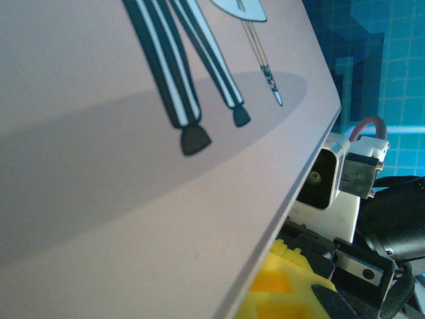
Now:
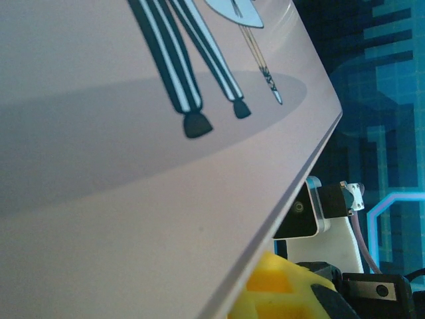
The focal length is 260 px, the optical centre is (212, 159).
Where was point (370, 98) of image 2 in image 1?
[343, 26]
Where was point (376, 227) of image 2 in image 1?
hidden
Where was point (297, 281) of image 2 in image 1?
on the gripper
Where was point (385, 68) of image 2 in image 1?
out of view
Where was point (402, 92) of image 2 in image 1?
[375, 19]
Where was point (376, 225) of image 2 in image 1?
hidden
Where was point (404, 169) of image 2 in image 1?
[366, 102]
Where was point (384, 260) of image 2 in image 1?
hidden
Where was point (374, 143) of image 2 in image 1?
[341, 76]
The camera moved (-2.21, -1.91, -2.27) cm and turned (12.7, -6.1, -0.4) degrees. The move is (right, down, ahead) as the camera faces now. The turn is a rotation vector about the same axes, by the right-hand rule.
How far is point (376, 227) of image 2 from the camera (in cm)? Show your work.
Match in image 1: hidden, so can't triangulate
Depth ≈ 56.7 cm
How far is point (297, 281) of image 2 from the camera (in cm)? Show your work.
Match in image 1: it moves with the camera, so can't triangulate
Depth ≈ 6.3 cm
